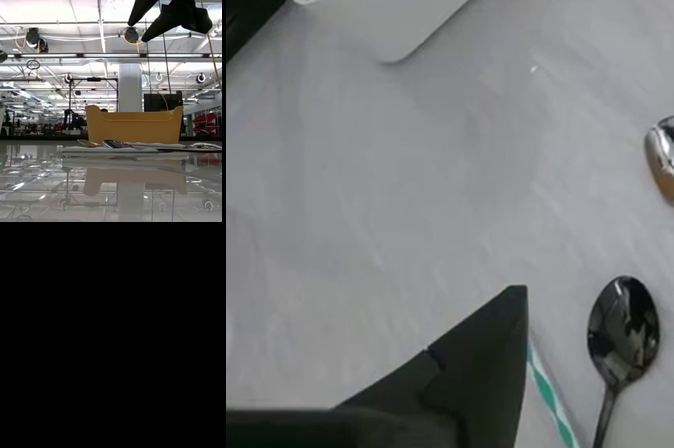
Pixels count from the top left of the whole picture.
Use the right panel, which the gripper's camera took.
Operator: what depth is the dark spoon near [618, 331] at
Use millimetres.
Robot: About 250 mm
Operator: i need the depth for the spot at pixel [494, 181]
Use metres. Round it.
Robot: About 0.33 m
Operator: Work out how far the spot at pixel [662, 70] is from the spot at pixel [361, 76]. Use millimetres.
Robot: About 233 mm
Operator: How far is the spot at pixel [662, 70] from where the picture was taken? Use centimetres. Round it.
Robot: About 29 cm
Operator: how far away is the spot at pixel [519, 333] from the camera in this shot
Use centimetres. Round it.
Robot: About 9 cm
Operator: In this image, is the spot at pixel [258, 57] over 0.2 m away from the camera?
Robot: Yes
